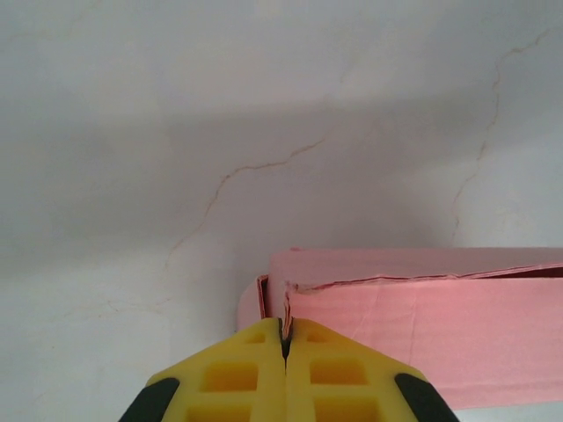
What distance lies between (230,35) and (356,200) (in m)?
0.140

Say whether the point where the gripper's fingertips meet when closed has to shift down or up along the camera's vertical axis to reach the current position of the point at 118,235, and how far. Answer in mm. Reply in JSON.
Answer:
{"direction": "up", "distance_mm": 21}

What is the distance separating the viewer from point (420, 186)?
0.778ft

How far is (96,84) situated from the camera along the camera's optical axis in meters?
0.210

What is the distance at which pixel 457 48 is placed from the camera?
26.8cm

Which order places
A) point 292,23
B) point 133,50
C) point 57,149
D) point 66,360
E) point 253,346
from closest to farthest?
point 253,346 → point 66,360 → point 57,149 → point 133,50 → point 292,23

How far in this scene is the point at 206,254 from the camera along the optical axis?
20.2 cm

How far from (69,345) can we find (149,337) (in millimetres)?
40

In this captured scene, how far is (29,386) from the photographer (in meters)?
0.173

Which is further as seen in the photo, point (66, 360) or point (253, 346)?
point (66, 360)

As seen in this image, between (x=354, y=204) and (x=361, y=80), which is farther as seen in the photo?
(x=361, y=80)

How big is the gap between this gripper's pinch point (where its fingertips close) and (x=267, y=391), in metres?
0.035

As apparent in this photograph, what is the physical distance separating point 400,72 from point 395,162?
7.1cm

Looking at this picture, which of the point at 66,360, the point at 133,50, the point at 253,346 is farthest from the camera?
the point at 133,50

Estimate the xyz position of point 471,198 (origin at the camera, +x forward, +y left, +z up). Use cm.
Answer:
(24.3, -13.4, 0.9)

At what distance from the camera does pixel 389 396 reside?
0.057 metres

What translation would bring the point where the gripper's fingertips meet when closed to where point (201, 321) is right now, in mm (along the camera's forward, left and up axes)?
(100, 47, -27)

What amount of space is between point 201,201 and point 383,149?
127 millimetres

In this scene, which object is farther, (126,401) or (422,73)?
(422,73)

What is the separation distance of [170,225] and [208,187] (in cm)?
3.2

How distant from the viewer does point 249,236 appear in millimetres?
209

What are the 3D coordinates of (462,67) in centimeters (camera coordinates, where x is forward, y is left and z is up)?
(26.5, -14.0, 11.1)

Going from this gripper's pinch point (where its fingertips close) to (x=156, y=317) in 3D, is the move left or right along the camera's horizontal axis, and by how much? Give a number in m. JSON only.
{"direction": "left", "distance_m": 0.071}

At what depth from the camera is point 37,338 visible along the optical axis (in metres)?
0.178

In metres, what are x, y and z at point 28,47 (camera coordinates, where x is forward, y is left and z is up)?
(0.207, 0.153, 0.098)

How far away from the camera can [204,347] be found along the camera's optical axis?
0.191 meters

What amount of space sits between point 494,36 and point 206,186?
0.262m
